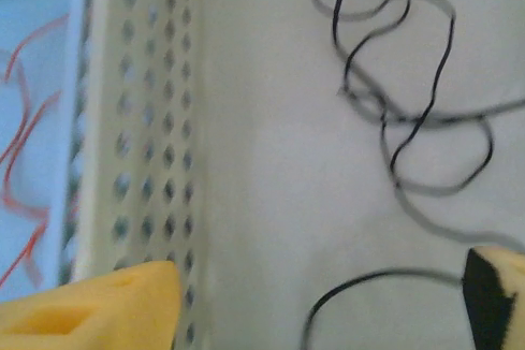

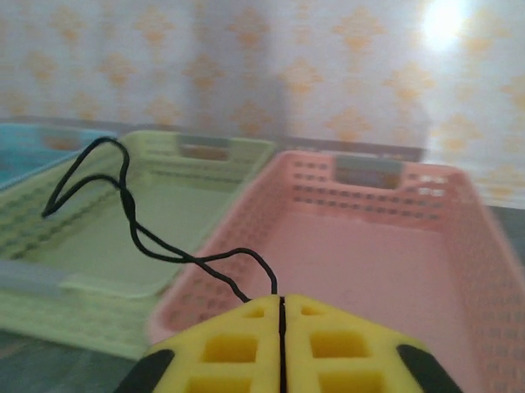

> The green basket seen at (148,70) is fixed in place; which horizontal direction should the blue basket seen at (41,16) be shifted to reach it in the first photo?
right
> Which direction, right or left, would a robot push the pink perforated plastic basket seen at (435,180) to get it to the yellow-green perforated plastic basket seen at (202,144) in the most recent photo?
left
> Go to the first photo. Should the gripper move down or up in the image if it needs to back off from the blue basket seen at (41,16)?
down
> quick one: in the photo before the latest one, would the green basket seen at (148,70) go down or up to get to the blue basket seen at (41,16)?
up
